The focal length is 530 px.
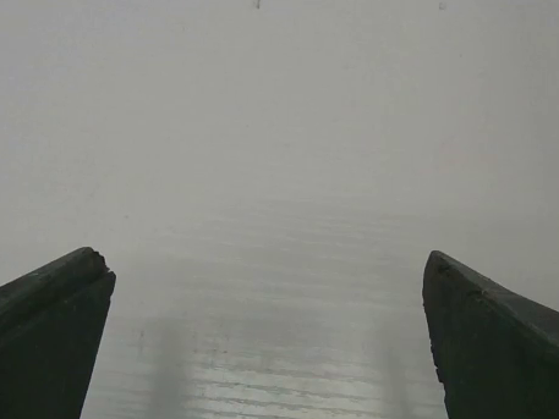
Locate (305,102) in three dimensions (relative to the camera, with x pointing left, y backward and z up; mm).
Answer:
(-11, -238, 48)

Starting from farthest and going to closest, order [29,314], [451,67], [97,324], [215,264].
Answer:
1. [451,67]
2. [215,264]
3. [97,324]
4. [29,314]

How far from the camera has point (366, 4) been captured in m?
0.265

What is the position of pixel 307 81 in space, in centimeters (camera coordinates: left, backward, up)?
(-1.3, -24.3, 5.9)

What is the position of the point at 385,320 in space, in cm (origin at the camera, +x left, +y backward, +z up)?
(-3.8, -19.1, -4.0)

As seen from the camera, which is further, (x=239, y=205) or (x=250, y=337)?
(x=239, y=205)

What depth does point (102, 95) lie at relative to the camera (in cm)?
24.3

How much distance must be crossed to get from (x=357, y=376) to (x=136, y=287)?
0.087 m

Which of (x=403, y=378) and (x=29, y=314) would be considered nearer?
(x=29, y=314)

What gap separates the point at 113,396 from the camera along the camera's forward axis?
0.596 ft

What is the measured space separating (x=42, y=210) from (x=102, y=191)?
0.082 feet

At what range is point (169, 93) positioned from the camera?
0.796 feet

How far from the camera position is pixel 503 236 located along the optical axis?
204 millimetres

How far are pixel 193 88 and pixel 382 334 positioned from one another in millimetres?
137

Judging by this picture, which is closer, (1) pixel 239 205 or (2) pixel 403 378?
(2) pixel 403 378

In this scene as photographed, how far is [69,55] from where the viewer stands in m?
0.256

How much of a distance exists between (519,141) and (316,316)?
11.6cm

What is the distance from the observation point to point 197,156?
22.6cm

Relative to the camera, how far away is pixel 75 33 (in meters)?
0.263

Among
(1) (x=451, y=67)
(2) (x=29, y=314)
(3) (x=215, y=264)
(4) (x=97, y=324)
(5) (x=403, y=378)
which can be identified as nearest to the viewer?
(2) (x=29, y=314)

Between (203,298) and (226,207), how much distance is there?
39mm

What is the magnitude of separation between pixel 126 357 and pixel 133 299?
21mm

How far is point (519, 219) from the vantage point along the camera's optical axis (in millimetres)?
208
